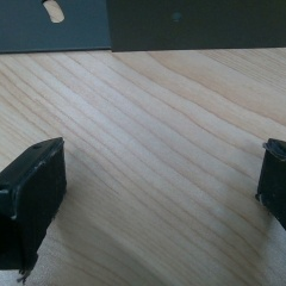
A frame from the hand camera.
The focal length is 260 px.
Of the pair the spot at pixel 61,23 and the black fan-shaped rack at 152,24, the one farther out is the spot at pixel 61,23.
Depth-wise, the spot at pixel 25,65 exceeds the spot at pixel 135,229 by 3.6cm.
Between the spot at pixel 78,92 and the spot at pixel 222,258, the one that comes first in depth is the spot at pixel 222,258.
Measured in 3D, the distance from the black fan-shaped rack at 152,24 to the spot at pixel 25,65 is 6.8cm.
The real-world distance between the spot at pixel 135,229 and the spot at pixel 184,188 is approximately 2.5cm.
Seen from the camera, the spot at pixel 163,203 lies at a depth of 10.1cm.
